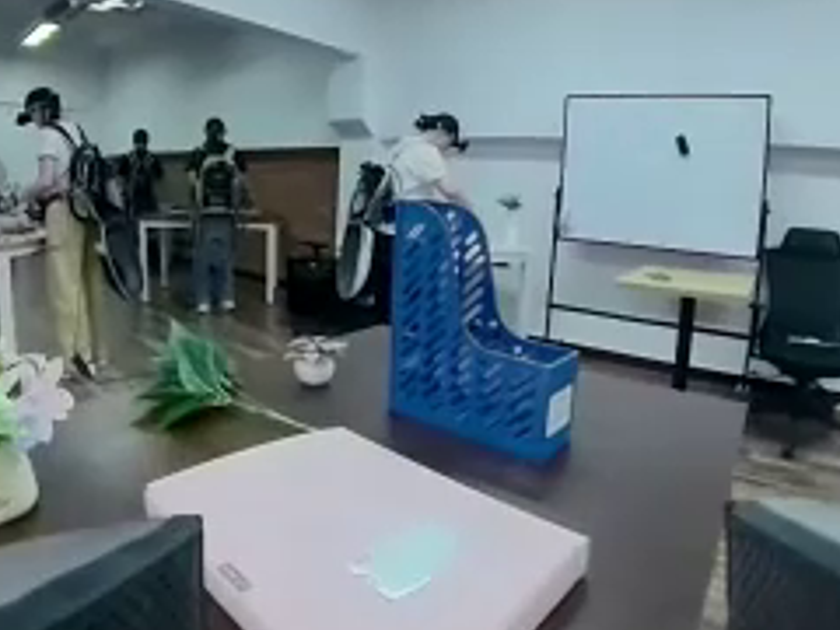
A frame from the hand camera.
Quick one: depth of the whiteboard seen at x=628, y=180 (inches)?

It's about 115.6 in away.

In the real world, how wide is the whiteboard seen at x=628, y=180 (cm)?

Something like 112.0 cm.

